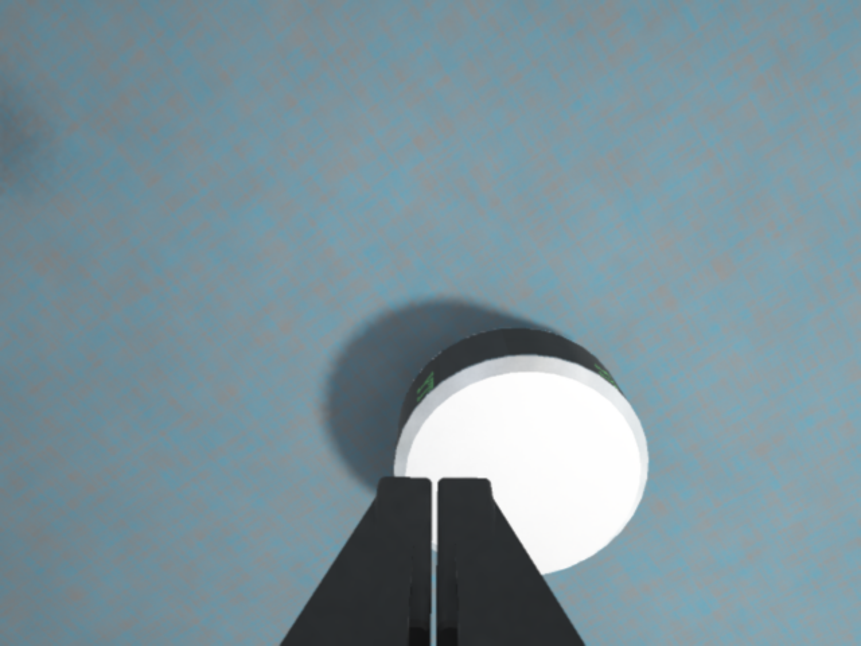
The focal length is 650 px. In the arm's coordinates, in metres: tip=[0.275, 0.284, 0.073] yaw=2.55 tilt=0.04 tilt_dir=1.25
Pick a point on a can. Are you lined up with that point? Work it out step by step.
Can: at (529, 438)
Going straight down, the gripper lands at: (432, 291)
Error right in the picture ~ 0.031 m
Error up in the picture ~ -0.038 m
Picture right, in the arm's axes = (cos(yaw), sin(yaw)) = (cos(2.55), sin(2.55)) = (-0.830, 0.558)
Picture up, in the arm's axes = (-sin(yaw), cos(yaw)) = (-0.558, -0.830)
Move = error right * picture right + error up * picture up = 0.031 * (-0.830, 0.558) + (-0.038) * (-0.558, -0.830) = (-0.005, 0.049) m
New position = tip + move = (0.275, 0.284) + (-0.005, 0.049) = (0.270, 0.333) m
Distance to move = sqrt((-0.005)**2 + 0.049**2) = 0.049 m
Lined up (within 0.02 m)? 0.049 >= 0.02, so no
